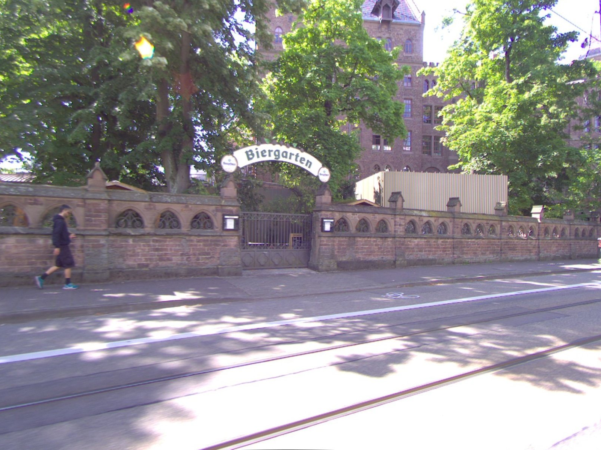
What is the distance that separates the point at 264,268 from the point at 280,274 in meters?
1.05

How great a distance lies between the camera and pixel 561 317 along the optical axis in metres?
6.56

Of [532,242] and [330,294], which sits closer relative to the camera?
[330,294]

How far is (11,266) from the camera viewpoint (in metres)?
8.21

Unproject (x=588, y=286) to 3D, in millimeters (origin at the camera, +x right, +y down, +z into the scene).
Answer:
(8046, 1657, 10563)

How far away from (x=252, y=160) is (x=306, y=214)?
10.4 ft

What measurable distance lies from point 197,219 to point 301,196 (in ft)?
13.2

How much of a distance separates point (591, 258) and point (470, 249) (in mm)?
8741

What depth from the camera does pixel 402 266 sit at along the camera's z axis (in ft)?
46.1

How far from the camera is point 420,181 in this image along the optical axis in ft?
68.1

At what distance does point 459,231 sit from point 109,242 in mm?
14221

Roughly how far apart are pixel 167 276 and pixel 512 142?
22.3m

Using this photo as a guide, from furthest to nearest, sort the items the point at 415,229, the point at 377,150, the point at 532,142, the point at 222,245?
the point at 377,150, the point at 532,142, the point at 415,229, the point at 222,245

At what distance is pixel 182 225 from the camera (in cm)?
1028

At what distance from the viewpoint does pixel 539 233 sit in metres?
20.3

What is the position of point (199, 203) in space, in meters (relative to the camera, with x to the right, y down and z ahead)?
(-2.90, -0.58, 10.52)

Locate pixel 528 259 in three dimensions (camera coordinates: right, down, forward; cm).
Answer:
(1126, 163, 1862)

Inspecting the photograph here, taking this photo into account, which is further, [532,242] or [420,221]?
[532,242]

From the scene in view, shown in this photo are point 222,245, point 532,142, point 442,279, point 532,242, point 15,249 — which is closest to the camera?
point 15,249

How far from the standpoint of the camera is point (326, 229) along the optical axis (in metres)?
12.8

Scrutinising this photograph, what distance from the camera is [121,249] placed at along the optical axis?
939cm

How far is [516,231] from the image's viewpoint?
19425 mm

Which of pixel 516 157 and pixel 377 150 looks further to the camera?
pixel 377 150
